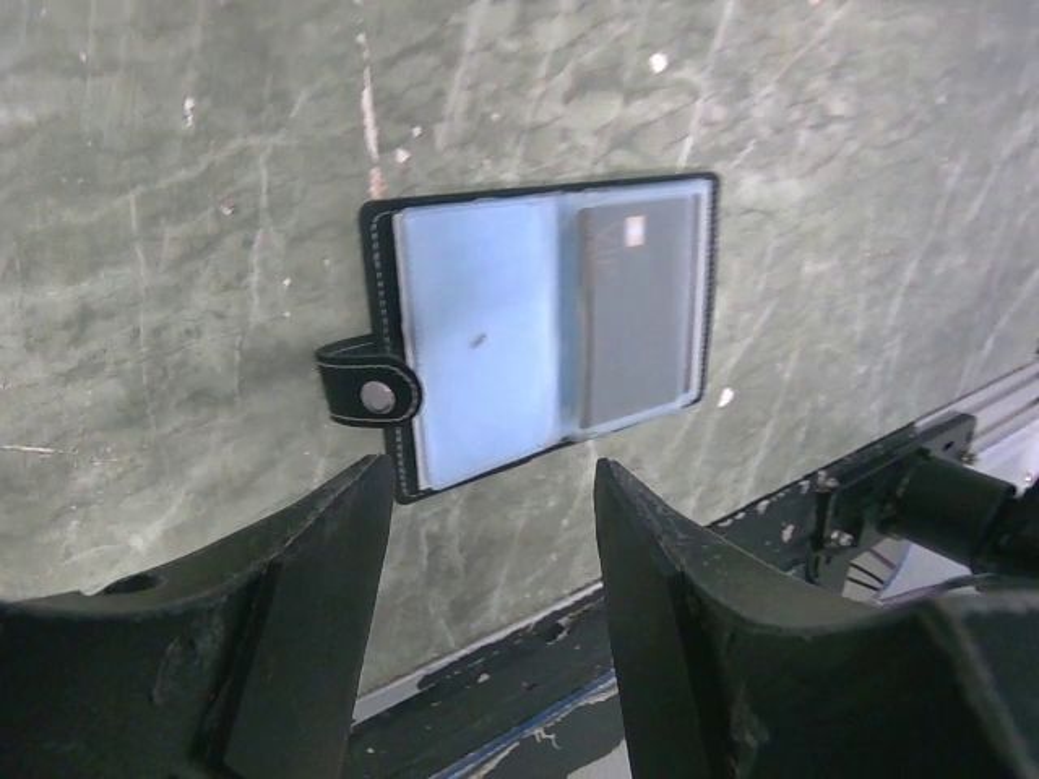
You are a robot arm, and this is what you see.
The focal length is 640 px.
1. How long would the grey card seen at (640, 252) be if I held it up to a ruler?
8.6 cm
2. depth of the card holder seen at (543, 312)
23.1 cm
